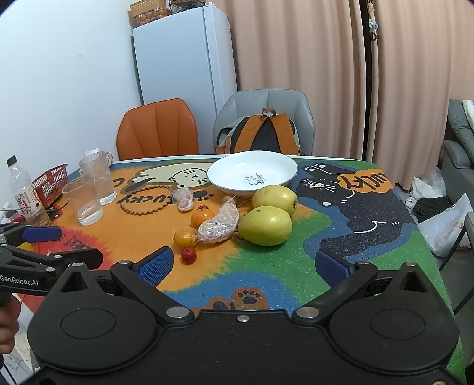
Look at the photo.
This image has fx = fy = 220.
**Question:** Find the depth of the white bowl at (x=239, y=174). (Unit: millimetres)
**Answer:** 557 mm

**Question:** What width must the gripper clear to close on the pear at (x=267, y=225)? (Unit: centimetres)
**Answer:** 8.4 cm

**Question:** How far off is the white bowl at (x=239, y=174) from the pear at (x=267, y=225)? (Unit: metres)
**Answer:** 0.257 m

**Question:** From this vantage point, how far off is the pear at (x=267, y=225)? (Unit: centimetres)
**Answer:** 32.4 cm

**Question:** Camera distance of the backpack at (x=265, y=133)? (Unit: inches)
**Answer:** 35.5 in

